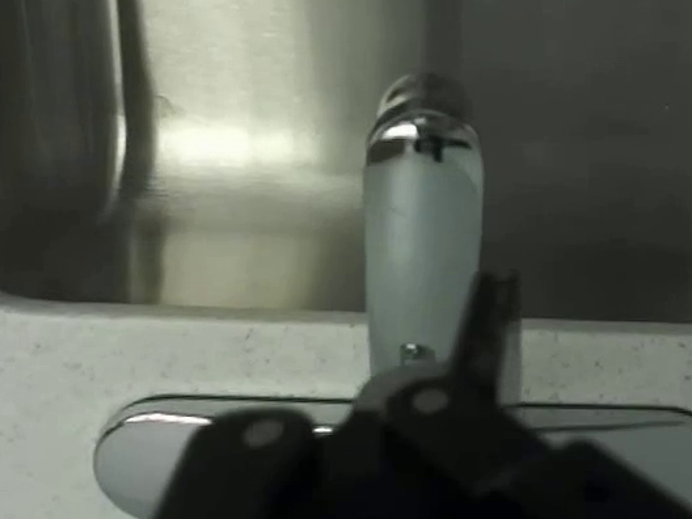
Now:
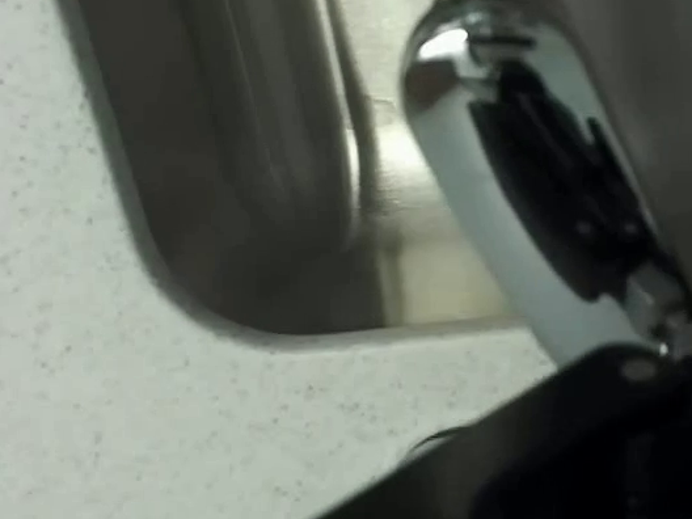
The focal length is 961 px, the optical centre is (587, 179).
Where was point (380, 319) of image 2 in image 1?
[123, 294]
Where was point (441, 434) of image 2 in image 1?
[151, 398]
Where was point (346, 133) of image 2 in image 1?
[117, 118]
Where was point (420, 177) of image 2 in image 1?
[188, 170]
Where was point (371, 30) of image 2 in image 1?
[160, 33]
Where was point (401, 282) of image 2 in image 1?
[143, 263]
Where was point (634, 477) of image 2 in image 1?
on the gripper
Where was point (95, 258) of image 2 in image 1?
out of view
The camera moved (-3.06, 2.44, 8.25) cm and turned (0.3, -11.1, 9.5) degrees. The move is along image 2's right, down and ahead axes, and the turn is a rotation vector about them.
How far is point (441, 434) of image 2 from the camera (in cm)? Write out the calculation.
Match in image 1: (151, 398)
Lens distortion: small
Without the rotation = (151, 398) rotated by (-0.3, 11.1, -9.5) degrees = (397, 440)
Disparity in x = 397 - 441 = -44 px
Pixels from centre = 397 - 587 = -190 px
Depth = (focal length × move right - pixels from centre × move ahead) / disparity = (961 × (-3.06) - (-190) × 8.25) / (-44) = (-2940.66 - (-1567.5)) / (-44) = -1373.16 / (-44) = 31.2 cm
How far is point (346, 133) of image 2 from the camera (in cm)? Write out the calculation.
Match in image 1: (117, 118)
Lens distortion: small
Without the rotation = (117, 118) rotated by (-0.3, 11.1, -9.5) degrees = (327, 185)
Disparity in y = 185 - 133 = 52 px
Pixels from centre = 185 - 179 = 6 px
Depth = (focal length × move down - pixels from centre × move ahead) / disparity = (961 × 2.44 - 6 × 8.25) / 52 = (2344.84 - 49.5) / 52 = 2295.34 / 52 = 44.1 cm
